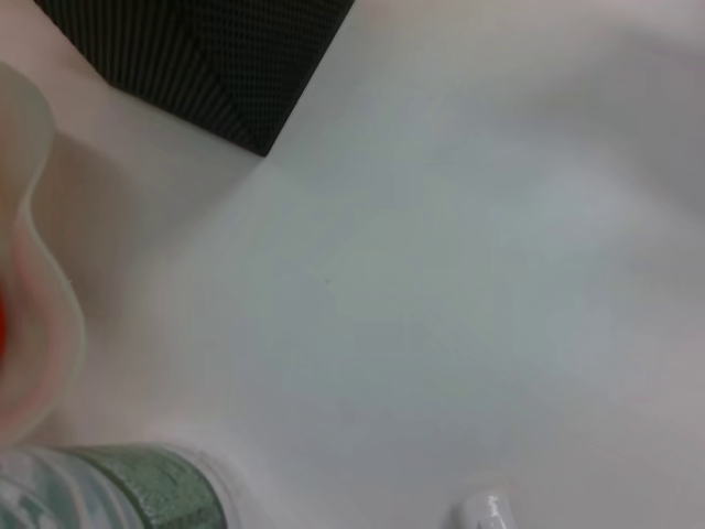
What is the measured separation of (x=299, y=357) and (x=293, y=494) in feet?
0.14

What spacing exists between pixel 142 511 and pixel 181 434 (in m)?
0.08

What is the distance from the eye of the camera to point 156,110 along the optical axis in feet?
0.82

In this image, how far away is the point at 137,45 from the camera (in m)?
0.20

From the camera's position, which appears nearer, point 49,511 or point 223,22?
point 49,511

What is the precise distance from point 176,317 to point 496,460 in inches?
4.52

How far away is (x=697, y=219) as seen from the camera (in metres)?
0.22

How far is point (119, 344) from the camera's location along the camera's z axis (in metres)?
0.23

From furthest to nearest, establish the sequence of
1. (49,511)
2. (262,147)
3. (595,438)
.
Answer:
(262,147), (595,438), (49,511)

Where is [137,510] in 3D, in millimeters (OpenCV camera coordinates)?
(-43, 50, 140)

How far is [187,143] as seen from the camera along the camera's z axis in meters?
0.25

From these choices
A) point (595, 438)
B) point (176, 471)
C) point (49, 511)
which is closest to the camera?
point (49, 511)

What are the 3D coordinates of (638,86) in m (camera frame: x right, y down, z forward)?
(0.100, -0.062, 0.231)

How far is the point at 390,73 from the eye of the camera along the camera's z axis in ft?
0.80

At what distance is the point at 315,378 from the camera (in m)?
0.22

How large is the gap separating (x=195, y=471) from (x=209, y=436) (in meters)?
0.03

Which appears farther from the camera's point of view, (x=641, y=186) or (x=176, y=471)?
(x=641, y=186)

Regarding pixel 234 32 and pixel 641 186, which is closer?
pixel 234 32

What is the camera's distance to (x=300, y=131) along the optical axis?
0.793 ft

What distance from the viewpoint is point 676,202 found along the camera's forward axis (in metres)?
0.22

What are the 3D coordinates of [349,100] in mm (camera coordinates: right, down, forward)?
(2, -60, 242)

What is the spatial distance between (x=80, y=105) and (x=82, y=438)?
12.2 centimetres

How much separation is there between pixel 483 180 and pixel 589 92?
48mm
